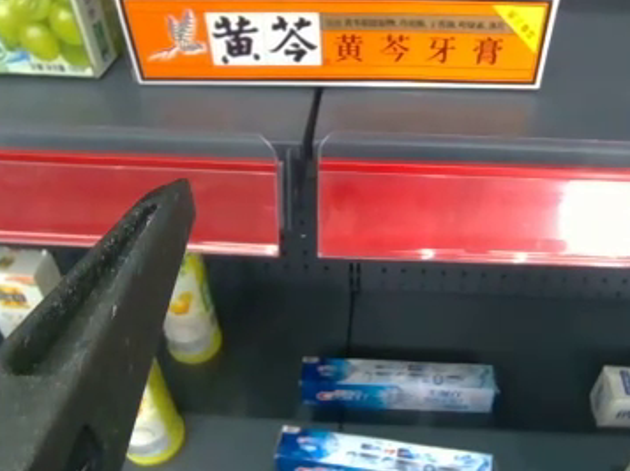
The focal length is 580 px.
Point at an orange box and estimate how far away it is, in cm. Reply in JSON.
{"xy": [307, 25], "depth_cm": 25.3}
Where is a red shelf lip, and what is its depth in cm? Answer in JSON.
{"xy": [405, 210], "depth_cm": 24.3}
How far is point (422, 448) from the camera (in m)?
0.566
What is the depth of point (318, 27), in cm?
25.4
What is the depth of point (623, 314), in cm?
72.0
